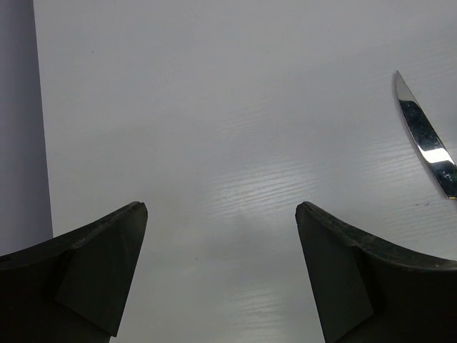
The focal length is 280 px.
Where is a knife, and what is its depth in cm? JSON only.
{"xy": [440, 162], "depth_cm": 22.0}
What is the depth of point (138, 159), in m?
0.290
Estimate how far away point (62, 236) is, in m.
0.097
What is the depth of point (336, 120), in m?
0.244
